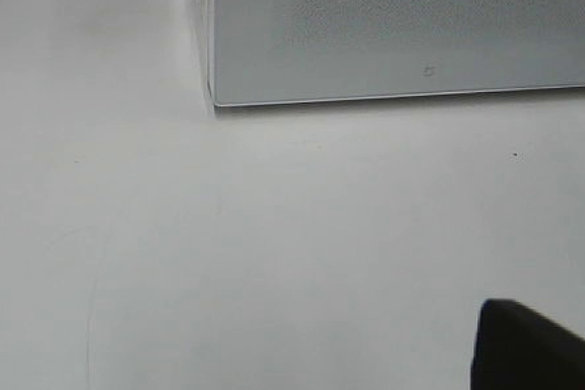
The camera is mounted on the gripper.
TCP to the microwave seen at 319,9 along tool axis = 38.8 cm
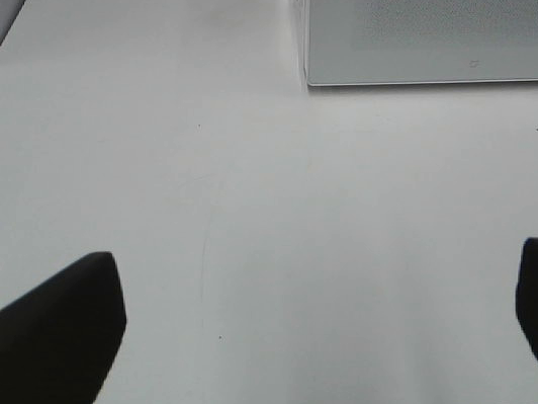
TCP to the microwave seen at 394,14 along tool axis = 38.9 cm
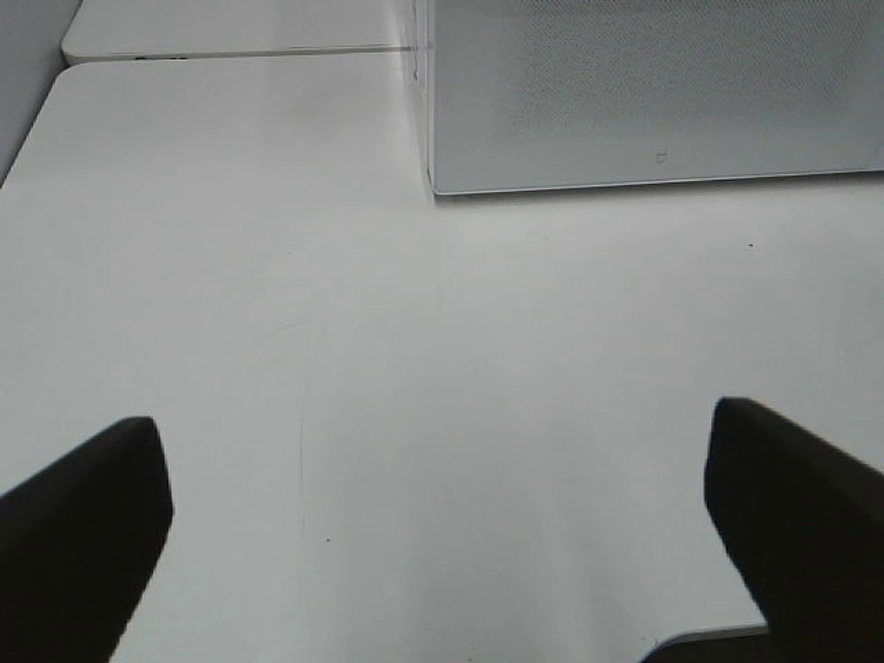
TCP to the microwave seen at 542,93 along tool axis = 38.7 cm
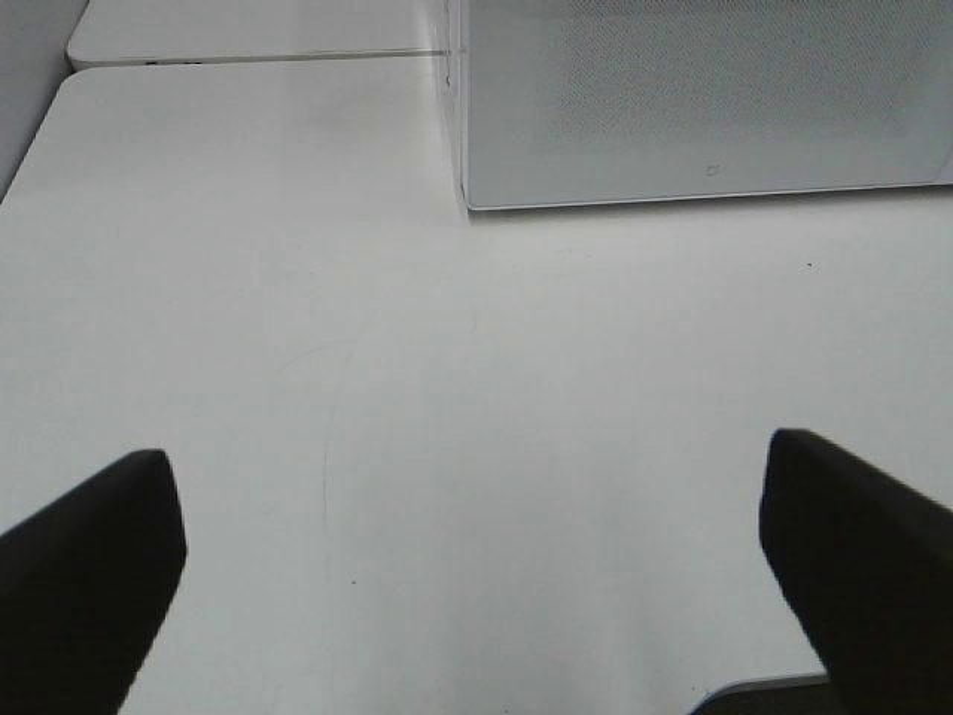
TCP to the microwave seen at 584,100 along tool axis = 38.7 cm
